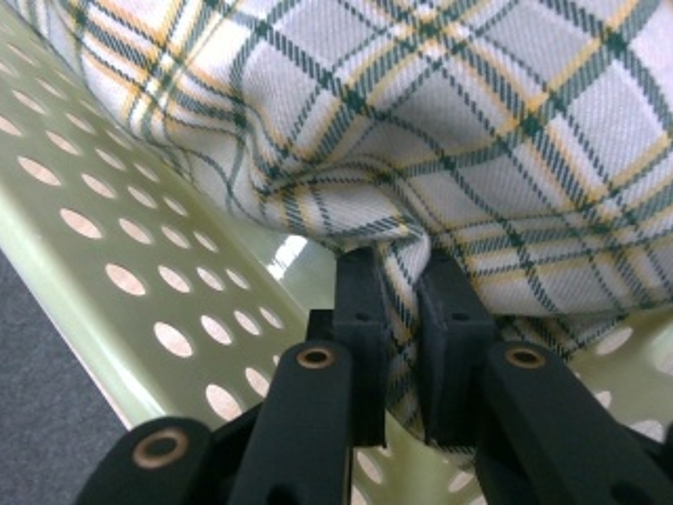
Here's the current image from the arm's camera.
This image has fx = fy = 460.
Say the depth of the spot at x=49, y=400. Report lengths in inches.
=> 35.8 in.
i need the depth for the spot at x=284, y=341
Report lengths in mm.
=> 125 mm.
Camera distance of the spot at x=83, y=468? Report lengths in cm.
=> 87.8 cm.
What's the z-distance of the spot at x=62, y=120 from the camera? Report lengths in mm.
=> 124 mm.
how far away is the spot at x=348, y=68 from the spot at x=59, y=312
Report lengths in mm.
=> 59 mm.
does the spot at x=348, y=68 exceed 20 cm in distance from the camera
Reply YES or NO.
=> NO.
